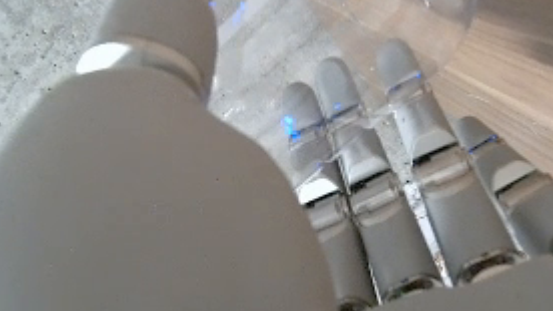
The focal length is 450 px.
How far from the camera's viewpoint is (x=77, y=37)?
632 mm

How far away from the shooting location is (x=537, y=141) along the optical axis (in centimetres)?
26.5

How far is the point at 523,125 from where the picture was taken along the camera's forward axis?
26.7 cm

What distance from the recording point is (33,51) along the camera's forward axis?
62.7 centimetres

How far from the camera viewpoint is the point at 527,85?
0.226 meters

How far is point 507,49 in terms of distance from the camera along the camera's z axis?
0.217 metres

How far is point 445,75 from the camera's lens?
33.1 centimetres

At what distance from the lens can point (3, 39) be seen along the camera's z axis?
2.017ft

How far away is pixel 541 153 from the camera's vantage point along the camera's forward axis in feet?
0.897
